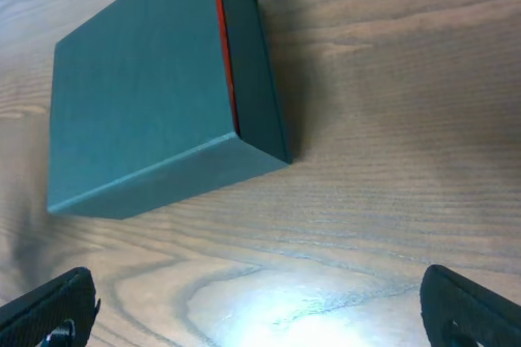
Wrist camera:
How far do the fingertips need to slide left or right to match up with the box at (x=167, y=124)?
2.4 inches to the left
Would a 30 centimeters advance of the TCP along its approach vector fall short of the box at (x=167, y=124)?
nope
